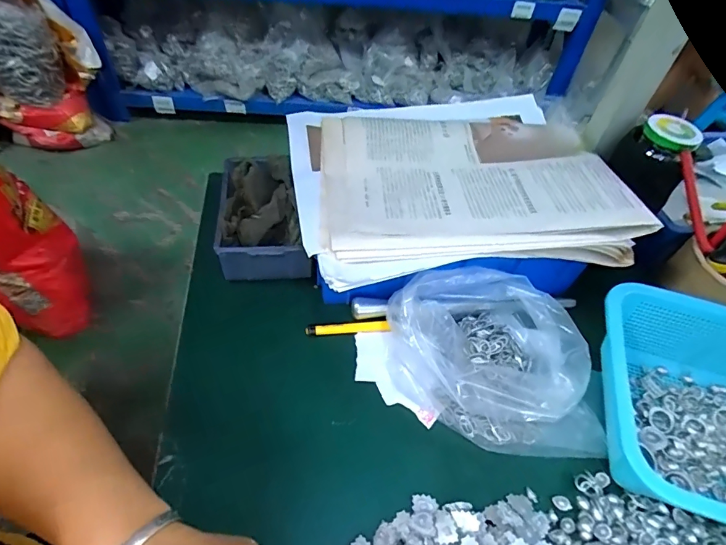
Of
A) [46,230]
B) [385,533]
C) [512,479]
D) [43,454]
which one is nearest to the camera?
[43,454]

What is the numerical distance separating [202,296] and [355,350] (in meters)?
0.163

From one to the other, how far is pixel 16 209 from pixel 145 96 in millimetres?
1361

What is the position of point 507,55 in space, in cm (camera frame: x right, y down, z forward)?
(56.2, -84.1, 166.4)

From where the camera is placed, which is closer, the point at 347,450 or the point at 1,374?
the point at 1,374

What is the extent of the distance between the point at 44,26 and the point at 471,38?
6.967 feet

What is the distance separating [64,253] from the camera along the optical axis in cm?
118.5

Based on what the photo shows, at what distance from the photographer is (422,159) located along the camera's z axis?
43.0 centimetres

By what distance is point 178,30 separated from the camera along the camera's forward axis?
2.197 m

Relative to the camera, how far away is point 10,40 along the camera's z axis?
2.059m

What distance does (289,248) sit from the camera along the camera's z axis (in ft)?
1.342

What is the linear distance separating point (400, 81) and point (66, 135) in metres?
1.567

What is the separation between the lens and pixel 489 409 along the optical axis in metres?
0.368

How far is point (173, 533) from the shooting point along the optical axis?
25.1 cm

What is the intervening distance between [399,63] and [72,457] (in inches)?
68.54

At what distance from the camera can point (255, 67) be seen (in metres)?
1.842

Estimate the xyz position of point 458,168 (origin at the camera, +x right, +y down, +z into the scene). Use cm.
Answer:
(9.5, -10.2, 42.2)

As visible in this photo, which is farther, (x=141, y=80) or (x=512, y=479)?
(x=141, y=80)

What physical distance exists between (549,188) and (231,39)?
5.907ft

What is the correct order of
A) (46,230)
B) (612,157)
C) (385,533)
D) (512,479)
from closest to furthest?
(385,533) → (512,479) → (612,157) → (46,230)

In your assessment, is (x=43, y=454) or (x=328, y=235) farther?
(x=328, y=235)

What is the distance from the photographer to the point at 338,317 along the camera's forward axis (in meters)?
0.420

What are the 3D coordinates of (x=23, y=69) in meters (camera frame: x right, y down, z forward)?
(-1.644, -0.983, 2.075)
